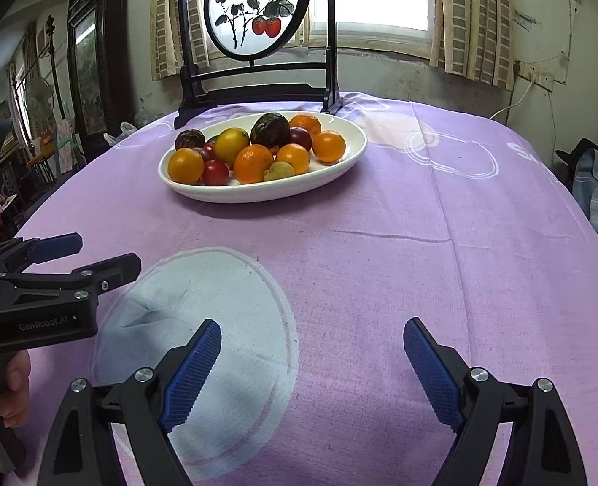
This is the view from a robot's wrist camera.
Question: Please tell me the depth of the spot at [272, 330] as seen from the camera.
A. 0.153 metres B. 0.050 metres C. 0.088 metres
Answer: A. 0.153 metres

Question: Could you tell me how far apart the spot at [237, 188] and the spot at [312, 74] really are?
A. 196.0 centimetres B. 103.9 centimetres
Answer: B. 103.9 centimetres

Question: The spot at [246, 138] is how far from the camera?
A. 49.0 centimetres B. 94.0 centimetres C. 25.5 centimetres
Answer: C. 25.5 centimetres

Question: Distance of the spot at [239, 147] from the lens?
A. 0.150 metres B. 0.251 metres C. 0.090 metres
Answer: B. 0.251 metres

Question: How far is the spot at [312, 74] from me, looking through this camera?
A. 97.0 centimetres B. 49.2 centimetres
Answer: A. 97.0 centimetres

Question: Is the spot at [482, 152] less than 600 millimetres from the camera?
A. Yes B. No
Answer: A. Yes

